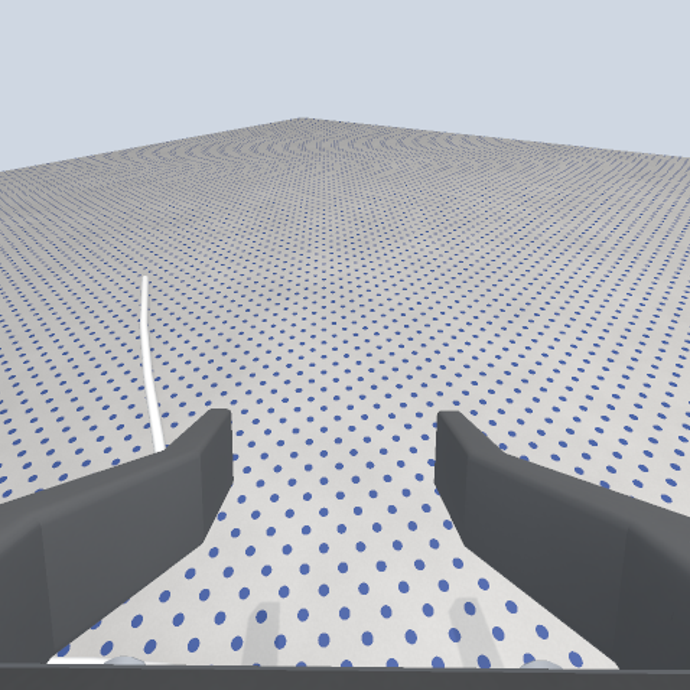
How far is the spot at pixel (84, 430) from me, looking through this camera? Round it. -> 0.19 m
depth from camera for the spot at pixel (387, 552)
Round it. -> 0.14 m
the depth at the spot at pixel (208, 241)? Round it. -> 0.37 m
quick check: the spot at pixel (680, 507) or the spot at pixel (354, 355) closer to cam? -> the spot at pixel (680, 507)
